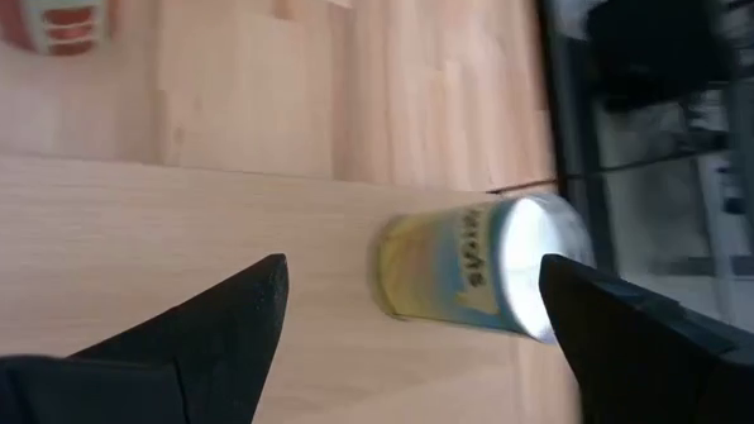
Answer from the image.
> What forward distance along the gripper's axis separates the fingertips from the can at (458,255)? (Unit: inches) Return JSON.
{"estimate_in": 2.8}
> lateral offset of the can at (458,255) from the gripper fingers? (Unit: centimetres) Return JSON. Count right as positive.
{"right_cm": 2.5}
